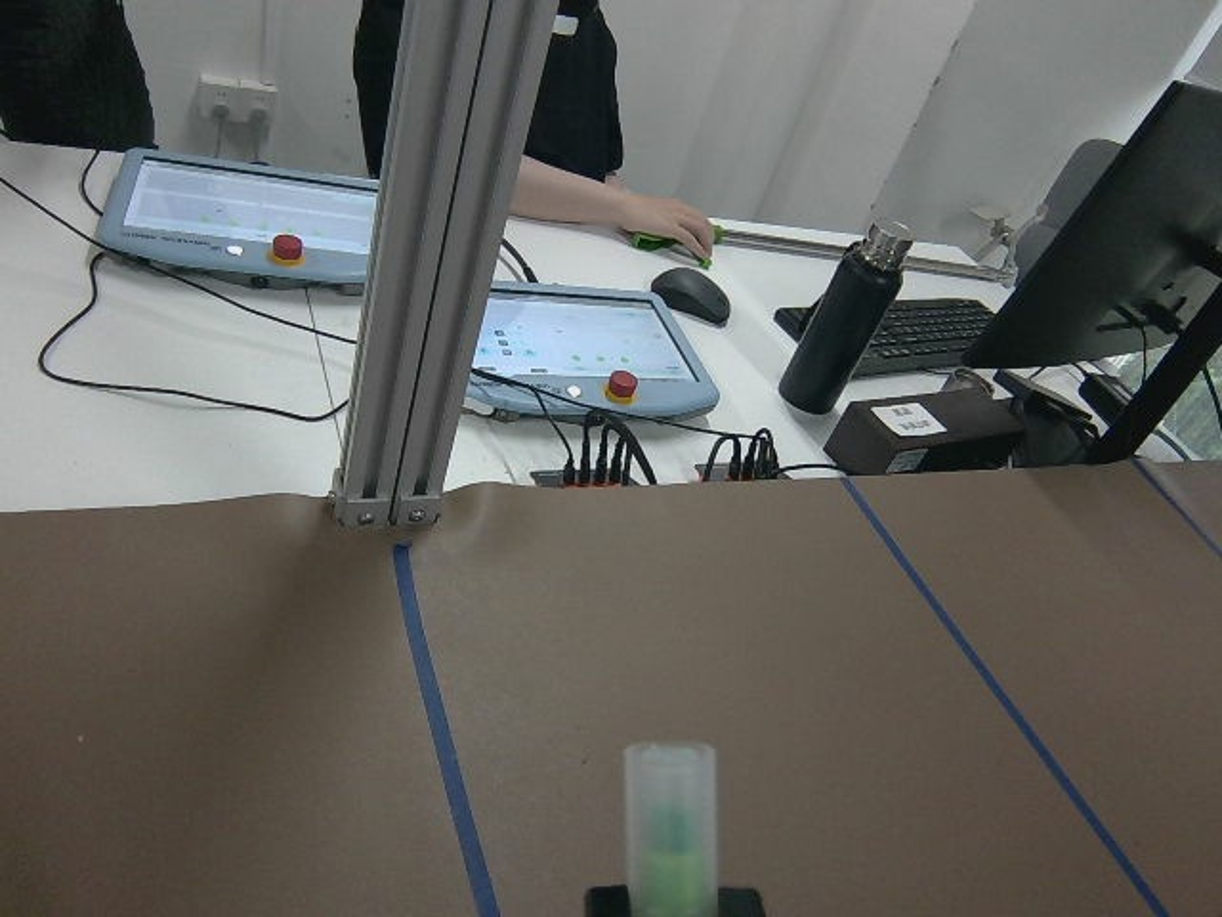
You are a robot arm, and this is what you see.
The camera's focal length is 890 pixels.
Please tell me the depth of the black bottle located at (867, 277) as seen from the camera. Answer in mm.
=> Maybe 942 millimetres.
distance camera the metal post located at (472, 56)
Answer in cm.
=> 39.3 centimetres from the camera.
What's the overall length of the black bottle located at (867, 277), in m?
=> Probably 0.229 metres.
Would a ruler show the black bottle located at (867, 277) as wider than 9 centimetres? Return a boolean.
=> False
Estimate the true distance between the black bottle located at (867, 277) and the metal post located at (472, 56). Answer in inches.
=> I'd say 25.3 inches.
